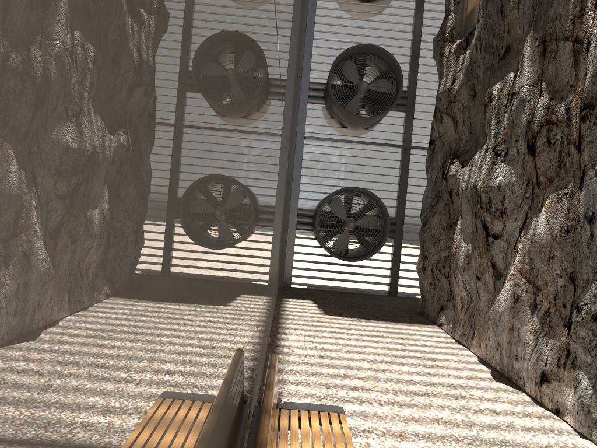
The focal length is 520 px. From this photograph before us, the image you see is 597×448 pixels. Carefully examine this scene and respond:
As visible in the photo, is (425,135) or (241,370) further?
(425,135)

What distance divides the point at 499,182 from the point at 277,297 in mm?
5451

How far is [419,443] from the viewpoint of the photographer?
405cm

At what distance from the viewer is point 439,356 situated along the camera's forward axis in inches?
272

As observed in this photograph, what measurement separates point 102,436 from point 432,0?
13666mm

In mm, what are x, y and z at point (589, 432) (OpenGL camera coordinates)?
(2494, -1785, -4428)

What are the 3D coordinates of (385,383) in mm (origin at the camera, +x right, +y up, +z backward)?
(928, -1697, -5502)

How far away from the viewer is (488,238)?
6892mm

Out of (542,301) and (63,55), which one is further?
(542,301)

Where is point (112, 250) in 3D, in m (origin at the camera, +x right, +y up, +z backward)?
(-0.16, -0.02, -0.44)

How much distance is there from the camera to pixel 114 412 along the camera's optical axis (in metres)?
0.48

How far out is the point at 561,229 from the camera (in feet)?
17.1

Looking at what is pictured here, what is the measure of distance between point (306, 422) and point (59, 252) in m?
3.03

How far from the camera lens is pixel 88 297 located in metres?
0.39

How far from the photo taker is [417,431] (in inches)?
168

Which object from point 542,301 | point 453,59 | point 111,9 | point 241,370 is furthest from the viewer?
point 453,59

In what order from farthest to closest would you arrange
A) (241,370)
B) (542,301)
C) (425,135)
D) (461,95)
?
(425,135), (461,95), (542,301), (241,370)

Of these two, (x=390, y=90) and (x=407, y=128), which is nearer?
(x=390, y=90)

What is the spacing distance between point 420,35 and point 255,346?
36.3 ft

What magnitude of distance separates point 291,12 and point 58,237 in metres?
4.13

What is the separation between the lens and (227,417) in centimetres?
167

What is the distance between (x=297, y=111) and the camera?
40.1 ft

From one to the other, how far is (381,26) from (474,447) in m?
10.6
